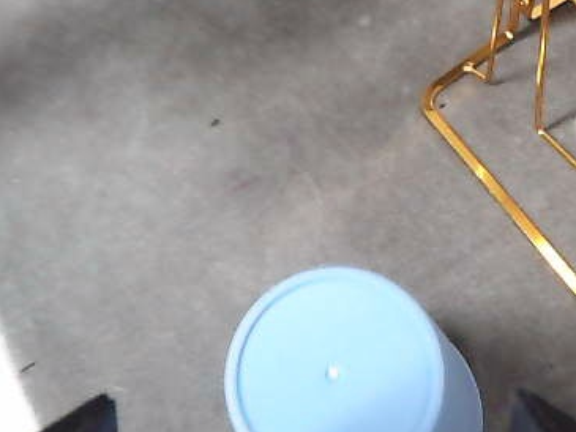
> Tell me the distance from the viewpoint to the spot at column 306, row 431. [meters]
0.175 meters
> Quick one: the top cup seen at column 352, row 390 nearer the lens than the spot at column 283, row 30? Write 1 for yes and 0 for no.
1
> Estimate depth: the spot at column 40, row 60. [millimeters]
433 millimeters
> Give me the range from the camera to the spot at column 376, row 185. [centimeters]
35.7 centimeters
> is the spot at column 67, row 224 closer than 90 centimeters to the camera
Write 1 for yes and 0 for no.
1
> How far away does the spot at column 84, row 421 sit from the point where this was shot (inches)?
4.3 inches
